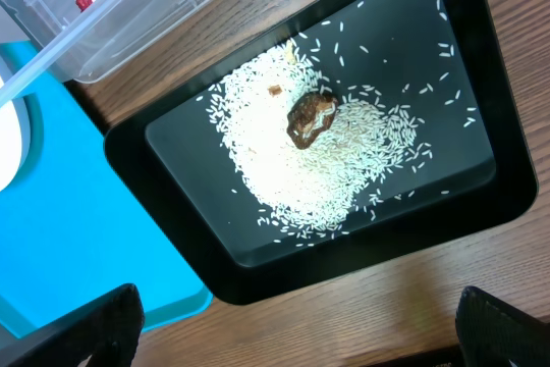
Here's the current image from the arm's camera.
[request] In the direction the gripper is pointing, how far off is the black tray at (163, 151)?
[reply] 19.6 centimetres
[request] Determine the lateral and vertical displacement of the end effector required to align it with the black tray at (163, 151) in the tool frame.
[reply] Left by 11.7 centimetres, then down by 2.2 centimetres
